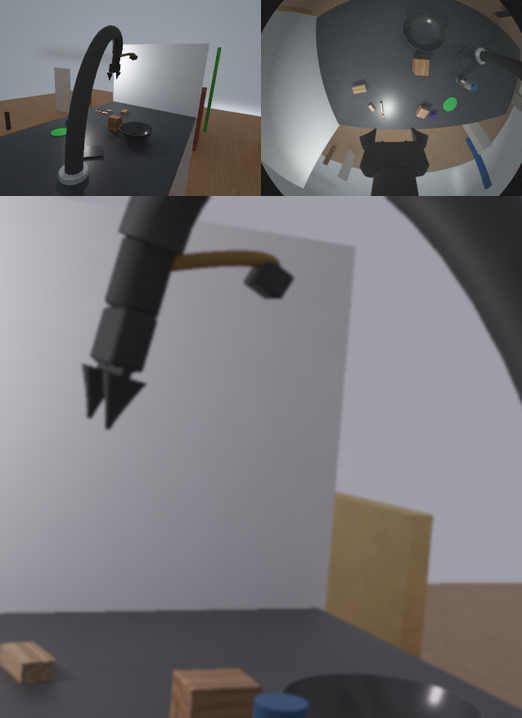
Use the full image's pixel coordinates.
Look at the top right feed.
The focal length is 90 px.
deeper of the cube seen at <432, 115> and pixel <428, 16>: The cube seen at <432, 115>
distance from camera to pixel <447, 128>: 153.6 cm
the coaster seen at <450, 103> depth (from camera): 42.0 cm
sensor-to-block seen at <420, 66> distance: 29.1 cm
the bottle seen at <466, 83> distance to camera: 27.9 cm
measured depth of pixel <422, 124>: 50.2 cm
Euclidean distance the coaster seen at <450, 103> to the cube seen at <432, 115>: 11.9 cm
pixel <318, 66> distance from viewpoint: 37.7 cm
